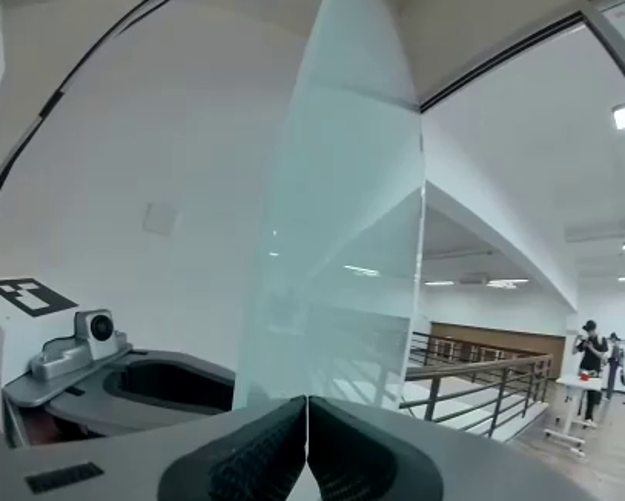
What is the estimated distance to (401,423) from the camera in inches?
2.59

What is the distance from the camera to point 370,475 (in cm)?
5.2

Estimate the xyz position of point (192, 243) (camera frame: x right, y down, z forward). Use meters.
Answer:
(-0.268, -0.021, 0.491)

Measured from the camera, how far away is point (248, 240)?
0.54 m

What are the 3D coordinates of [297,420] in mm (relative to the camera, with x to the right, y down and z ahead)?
(-6, 71, 82)

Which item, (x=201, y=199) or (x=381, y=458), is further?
(x=201, y=199)

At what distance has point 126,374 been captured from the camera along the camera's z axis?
11.1 cm

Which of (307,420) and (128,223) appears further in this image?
(128,223)

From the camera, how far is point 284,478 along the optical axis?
0.225 ft

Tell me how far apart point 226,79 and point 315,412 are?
0.70 m

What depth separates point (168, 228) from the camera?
470mm

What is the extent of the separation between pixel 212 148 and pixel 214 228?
18.8 cm

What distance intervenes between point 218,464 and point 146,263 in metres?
0.53

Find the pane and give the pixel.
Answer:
(332, 208)

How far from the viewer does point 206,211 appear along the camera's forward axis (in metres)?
0.50

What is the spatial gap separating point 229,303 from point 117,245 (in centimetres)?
28.9

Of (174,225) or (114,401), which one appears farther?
(174,225)

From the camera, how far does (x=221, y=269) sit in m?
0.51
